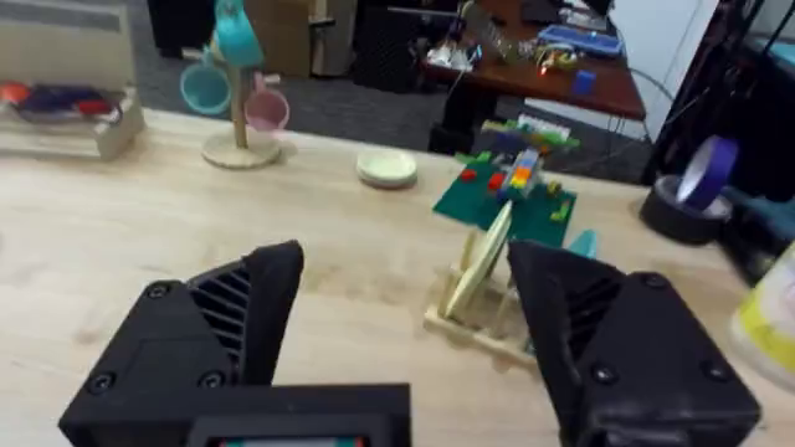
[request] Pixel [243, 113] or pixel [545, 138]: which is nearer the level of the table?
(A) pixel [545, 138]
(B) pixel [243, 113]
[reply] (B)
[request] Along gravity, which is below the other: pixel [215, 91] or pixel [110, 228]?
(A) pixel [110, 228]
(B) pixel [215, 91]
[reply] (A)
